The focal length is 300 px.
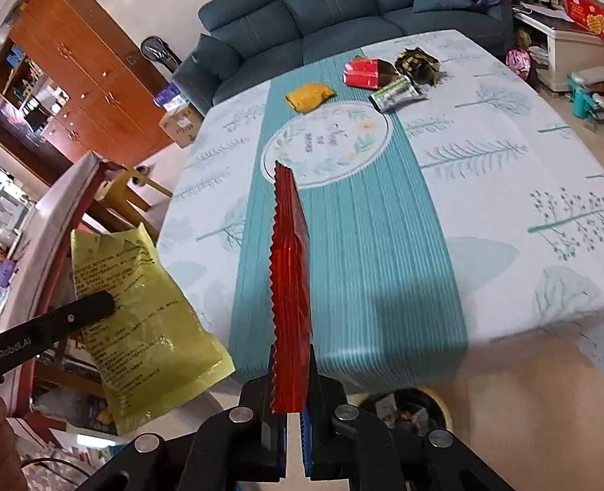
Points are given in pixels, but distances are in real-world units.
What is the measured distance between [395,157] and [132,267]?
33.1cm

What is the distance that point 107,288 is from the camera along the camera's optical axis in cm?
17.7

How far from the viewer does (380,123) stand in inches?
16.79

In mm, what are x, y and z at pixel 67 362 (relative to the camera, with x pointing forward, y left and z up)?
(1214, 1305, -611)

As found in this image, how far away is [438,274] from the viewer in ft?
0.88

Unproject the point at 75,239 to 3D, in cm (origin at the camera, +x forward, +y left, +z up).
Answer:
(17.1, 16.0, 0.9)

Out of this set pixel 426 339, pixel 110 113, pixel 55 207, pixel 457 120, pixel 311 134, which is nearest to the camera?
pixel 426 339

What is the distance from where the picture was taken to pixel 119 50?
2062mm

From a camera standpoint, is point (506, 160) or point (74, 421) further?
point (74, 421)

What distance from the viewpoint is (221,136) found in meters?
0.60

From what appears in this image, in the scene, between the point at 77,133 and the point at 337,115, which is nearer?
the point at 337,115

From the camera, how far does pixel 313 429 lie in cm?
6.8

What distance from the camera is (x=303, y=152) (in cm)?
45.4

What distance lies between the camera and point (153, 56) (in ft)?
7.85

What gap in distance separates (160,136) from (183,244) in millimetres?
2984

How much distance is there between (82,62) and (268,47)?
187.4 centimetres

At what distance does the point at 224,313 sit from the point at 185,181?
325 millimetres

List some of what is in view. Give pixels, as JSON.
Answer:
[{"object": "red snack packet", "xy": [289, 277]}]
